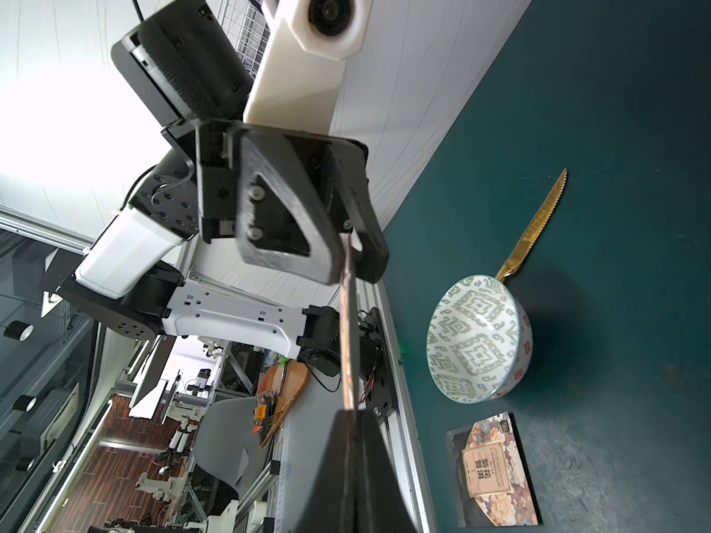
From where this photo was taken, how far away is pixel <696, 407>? ~19.3 centimeters
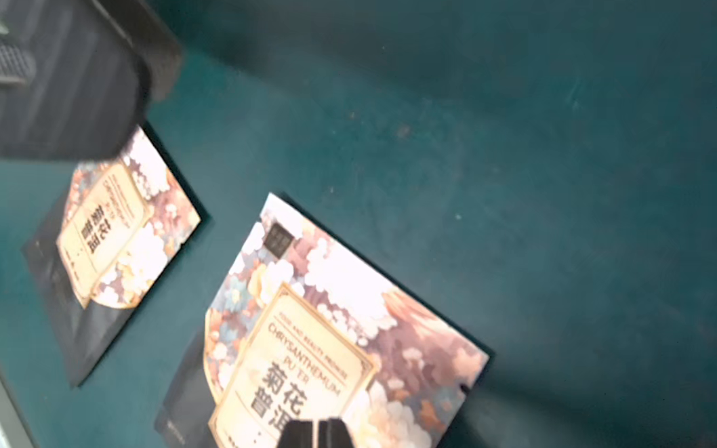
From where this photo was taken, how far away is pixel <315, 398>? ~13.3 centimeters
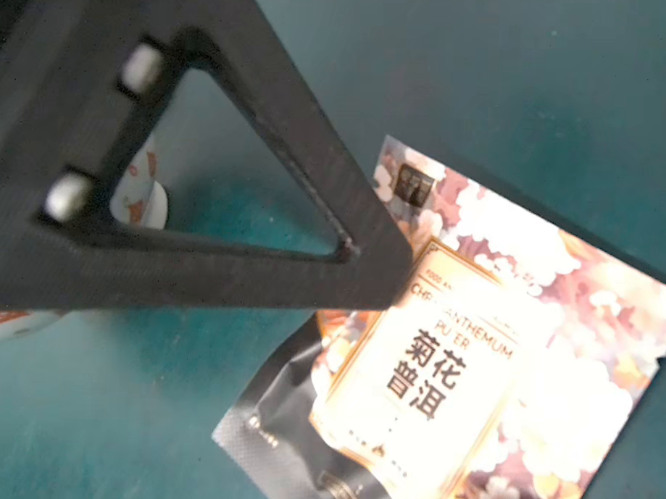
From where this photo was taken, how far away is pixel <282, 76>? ~8.7 centimeters
